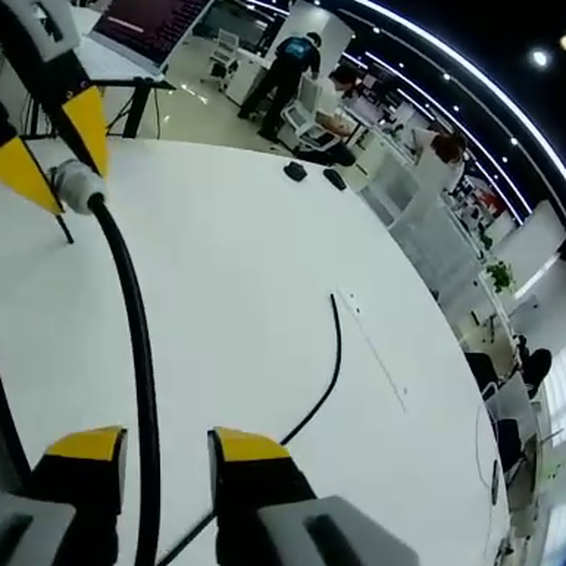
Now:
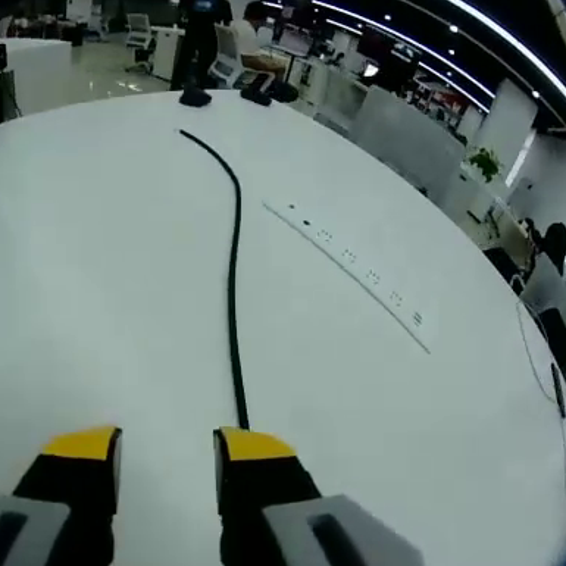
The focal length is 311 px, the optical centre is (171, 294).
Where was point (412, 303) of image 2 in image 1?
[404, 378]
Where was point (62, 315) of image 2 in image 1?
[230, 336]
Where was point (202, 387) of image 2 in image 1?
[298, 398]
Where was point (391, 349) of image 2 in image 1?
[386, 405]
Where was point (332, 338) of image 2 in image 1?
[358, 389]
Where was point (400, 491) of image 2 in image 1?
[377, 488]
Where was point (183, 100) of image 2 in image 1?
[286, 170]
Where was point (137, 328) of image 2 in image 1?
[270, 356]
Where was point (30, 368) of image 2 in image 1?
[212, 366]
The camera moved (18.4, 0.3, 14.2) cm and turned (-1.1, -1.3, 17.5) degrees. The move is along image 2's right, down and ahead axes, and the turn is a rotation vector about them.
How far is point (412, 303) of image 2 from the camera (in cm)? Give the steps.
Match in image 1: (404, 378)
Lens distortion: too large to triangulate
Depth ≈ 32.2 cm
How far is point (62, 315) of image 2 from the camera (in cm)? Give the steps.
Match in image 1: (230, 336)
Lens distortion: small
Corrected for the turn = (230, 336) rotated by (1.1, 1.3, -17.5) degrees = (246, 309)
Disparity in x = 246 - 62 = 184 px
Pixels from centre = 246 - 171 = 75 px
Depth = (focal length × move right - pixels from centre × move ahead) / disparity = (311 × 18.4 - 75 × 14.2) / 184 = (5722.4 - 1065) / 184 = 4657.4 / 184 = 25.3 cm
